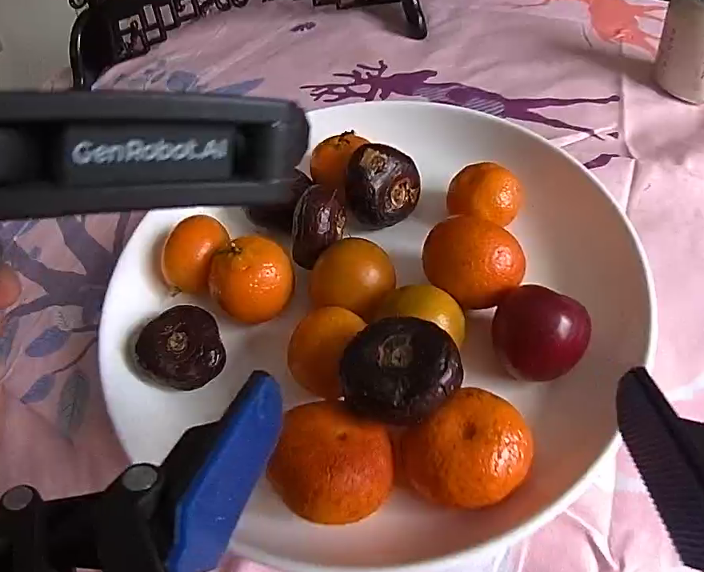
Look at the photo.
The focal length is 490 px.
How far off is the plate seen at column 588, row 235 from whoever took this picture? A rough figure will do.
around 21 centimeters
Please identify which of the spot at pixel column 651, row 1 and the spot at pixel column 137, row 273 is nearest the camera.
the spot at pixel column 137, row 273
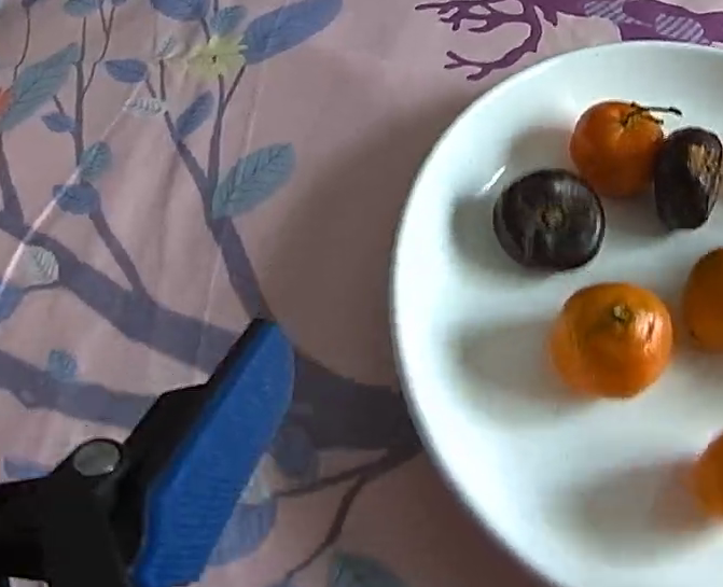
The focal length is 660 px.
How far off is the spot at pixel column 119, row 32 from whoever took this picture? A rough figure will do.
around 33 centimeters
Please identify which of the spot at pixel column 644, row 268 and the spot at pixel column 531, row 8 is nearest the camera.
the spot at pixel column 644, row 268
